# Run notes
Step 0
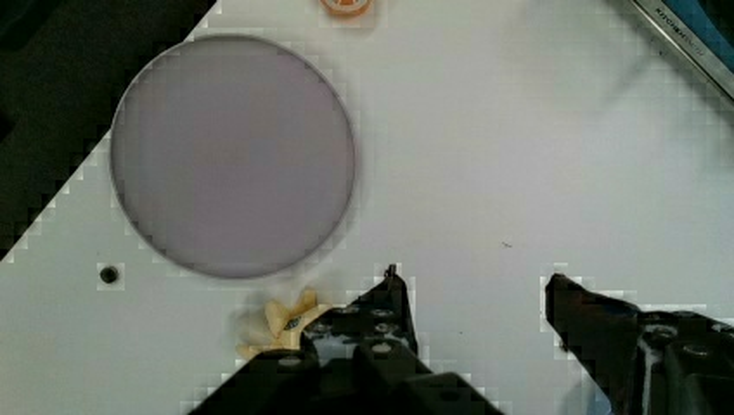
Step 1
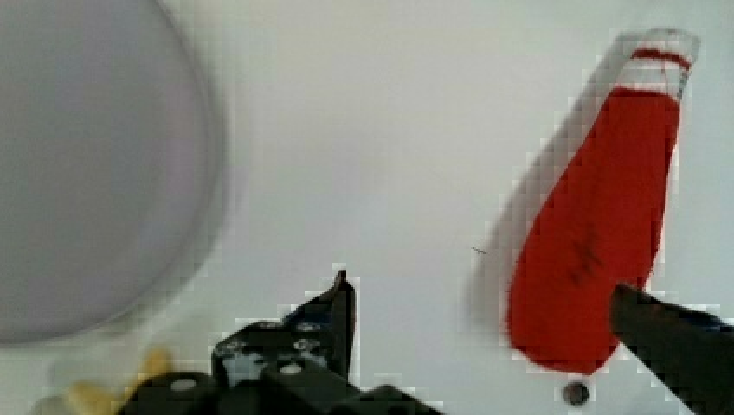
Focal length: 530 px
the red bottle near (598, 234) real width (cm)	5.0
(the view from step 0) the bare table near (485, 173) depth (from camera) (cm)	51.9
